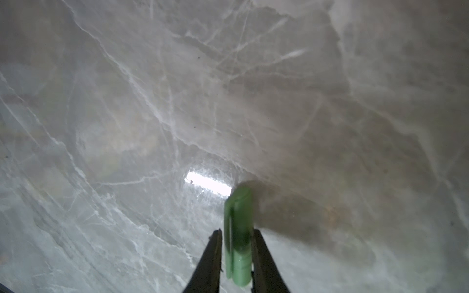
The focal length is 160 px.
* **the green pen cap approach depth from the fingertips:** 0.4 inches
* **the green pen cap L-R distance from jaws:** right 0.1 inches
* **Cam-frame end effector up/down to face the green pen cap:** up
